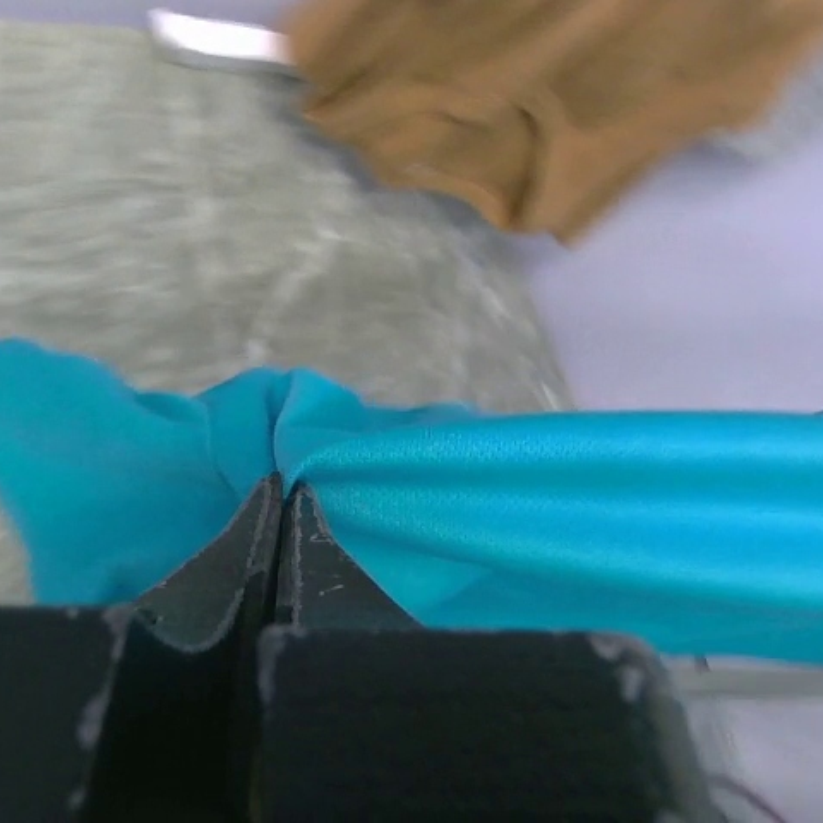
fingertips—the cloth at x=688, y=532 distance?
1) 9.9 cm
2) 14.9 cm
1) 9.9 cm
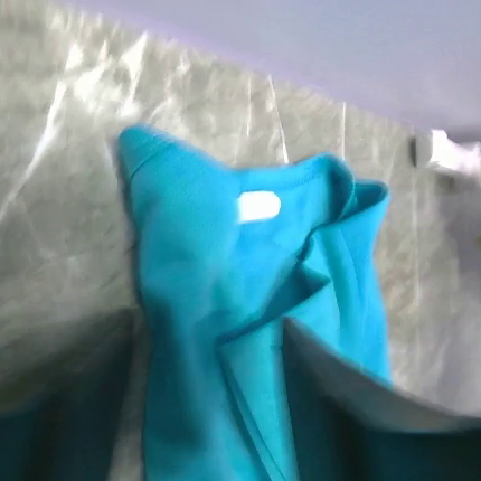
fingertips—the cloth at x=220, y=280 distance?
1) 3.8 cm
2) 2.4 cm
2) 2.4 cm
